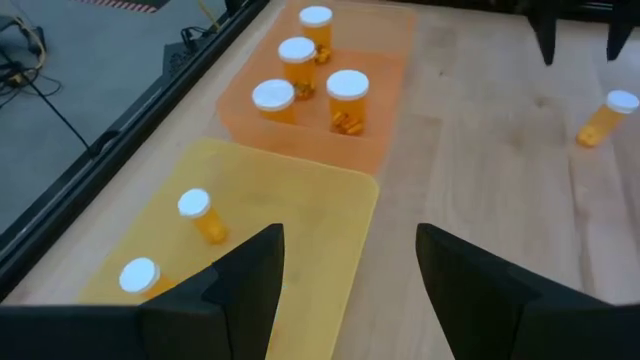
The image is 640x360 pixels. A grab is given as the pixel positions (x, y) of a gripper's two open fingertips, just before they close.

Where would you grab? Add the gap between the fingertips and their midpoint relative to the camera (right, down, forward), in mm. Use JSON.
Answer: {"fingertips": [[134, 314], [177, 262]], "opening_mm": 48, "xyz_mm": [-135, 85, 261]}

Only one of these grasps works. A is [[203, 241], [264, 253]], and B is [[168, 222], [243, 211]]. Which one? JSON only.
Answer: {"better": "B", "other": "finger_hits_object"}

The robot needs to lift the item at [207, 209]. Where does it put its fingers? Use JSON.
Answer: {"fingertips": [[181, 234], [227, 204]]}

